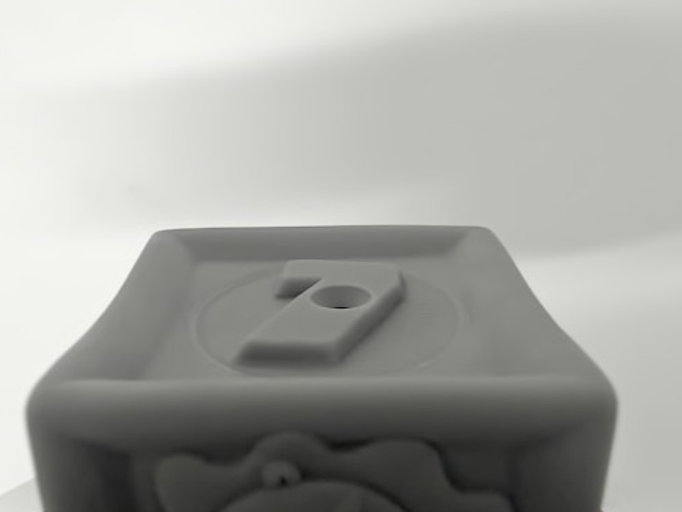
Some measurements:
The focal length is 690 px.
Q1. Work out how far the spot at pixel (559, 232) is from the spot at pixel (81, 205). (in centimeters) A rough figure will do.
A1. roughly 15 centimeters

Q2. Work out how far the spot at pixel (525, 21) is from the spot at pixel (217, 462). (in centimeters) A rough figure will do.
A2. roughly 16 centimeters

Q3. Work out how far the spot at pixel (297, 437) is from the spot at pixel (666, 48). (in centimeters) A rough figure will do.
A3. roughly 18 centimeters

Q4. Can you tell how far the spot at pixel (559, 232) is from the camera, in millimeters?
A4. About 213 millimeters from the camera.

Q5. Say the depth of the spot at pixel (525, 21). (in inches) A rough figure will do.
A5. Its depth is about 8 inches.

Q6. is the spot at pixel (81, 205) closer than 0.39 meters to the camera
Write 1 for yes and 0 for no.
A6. 1

